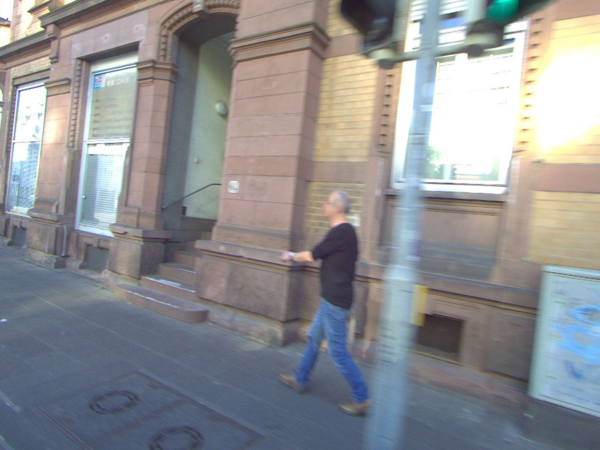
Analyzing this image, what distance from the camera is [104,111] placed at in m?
7.21

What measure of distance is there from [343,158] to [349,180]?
28 cm

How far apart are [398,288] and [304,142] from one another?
75.1 inches

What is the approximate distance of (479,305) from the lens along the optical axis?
3307 mm

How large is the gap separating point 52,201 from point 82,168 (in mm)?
893

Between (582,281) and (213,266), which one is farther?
(213,266)

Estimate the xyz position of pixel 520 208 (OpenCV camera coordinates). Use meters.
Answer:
(1.96, -0.14, 3.17)

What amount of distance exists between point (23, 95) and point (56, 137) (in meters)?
3.52

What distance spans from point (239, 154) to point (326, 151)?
3.82 ft

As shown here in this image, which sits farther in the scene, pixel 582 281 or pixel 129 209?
pixel 129 209

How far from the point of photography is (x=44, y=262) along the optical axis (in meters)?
7.51

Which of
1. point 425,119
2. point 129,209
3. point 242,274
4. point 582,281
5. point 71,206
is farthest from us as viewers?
point 71,206

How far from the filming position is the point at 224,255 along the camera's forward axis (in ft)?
15.7

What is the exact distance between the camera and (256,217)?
15.0 ft

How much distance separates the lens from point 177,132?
6.22 meters

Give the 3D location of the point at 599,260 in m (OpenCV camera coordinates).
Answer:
(2.43, 0.27, 2.84)

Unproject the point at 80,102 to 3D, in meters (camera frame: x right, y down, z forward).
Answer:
(-4.19, -2.24, 7.44)

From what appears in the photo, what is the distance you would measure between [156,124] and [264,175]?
2498mm

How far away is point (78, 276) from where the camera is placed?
22.9 ft

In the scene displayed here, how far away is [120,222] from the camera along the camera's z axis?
20.4 ft

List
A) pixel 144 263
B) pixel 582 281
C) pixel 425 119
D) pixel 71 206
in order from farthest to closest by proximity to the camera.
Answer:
pixel 71 206 → pixel 144 263 → pixel 582 281 → pixel 425 119

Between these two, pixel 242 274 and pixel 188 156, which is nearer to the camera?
pixel 242 274

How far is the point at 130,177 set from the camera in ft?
20.3
